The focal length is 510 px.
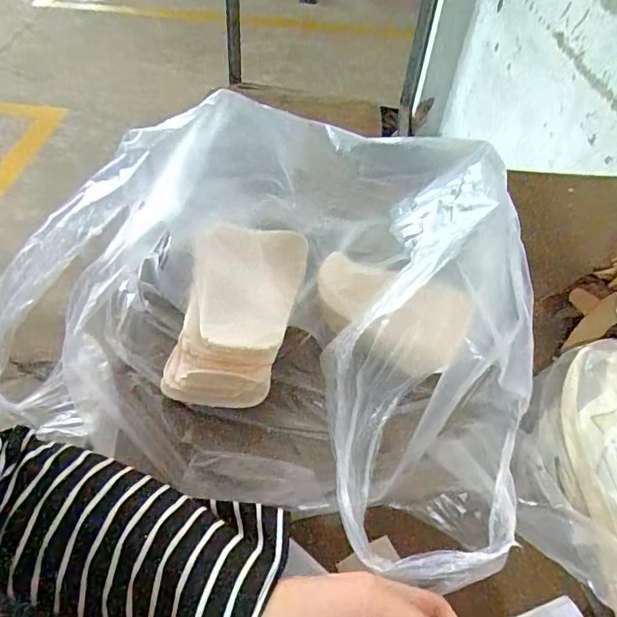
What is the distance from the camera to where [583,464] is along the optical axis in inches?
16.05

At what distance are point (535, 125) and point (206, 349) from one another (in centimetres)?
97.0

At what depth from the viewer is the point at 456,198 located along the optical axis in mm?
484

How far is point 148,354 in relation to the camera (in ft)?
1.650

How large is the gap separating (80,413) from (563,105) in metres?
0.996

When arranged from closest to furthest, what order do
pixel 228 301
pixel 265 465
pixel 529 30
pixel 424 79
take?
pixel 265 465
pixel 228 301
pixel 529 30
pixel 424 79

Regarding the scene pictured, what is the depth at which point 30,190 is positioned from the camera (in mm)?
1674

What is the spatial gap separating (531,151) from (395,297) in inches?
34.65

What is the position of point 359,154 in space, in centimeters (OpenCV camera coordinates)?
(6.1, -18.3, 60.1)

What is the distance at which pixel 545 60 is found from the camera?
1087 mm

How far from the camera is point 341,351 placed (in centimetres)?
40.5

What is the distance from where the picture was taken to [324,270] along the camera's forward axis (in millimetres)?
517

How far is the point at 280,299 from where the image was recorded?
0.475 meters

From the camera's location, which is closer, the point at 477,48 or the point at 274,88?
the point at 477,48

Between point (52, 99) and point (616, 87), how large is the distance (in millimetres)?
2207

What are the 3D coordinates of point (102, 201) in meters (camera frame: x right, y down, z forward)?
(-0.181, -0.094, 0.448)

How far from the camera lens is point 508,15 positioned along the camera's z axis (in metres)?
1.204

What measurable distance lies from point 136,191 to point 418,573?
14.72 inches

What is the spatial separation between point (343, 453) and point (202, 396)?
14.9 cm

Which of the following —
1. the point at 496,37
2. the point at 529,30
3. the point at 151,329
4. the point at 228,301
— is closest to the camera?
the point at 228,301

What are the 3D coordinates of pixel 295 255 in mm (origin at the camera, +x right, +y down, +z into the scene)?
(-13, -53, 503)

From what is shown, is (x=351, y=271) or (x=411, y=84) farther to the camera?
(x=411, y=84)
